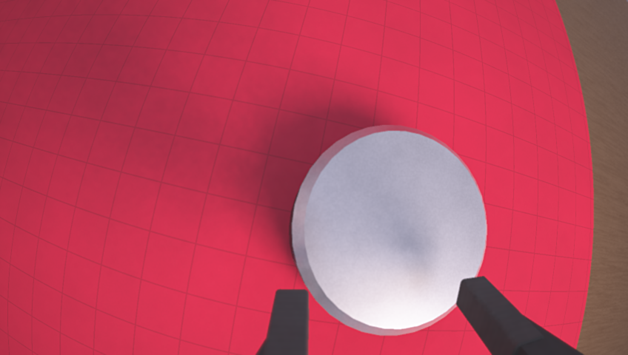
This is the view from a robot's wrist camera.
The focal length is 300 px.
> As seen in the photo, which lies farther from the camera: the point at (238, 7) or the can located at (388, 229)?
The point at (238, 7) is the farther one.
> Tell me the distance from the viewpoint to the point at (482, 55). Report lengths in millimetres.
Around 176 mm.
> At what distance from the camera does the point at (193, 206) appear in millimetres?
Estimated at 134 mm.
> Is the point at (295, 212) nearer to the point the photo was taken from than the point at (435, 329)? (Y/N)
Y
> How far into the scene is the point at (171, 215), counting from the camera in millimetres?
131 mm from the camera.
> Report the depth value at the point at (234, 276). Report lengths in millimetres.
Somewhere near 130 mm.
> what's the real distance the point at (193, 206) to the can located at (388, 229)
Report lengths in millimetres.
About 88 mm apart.
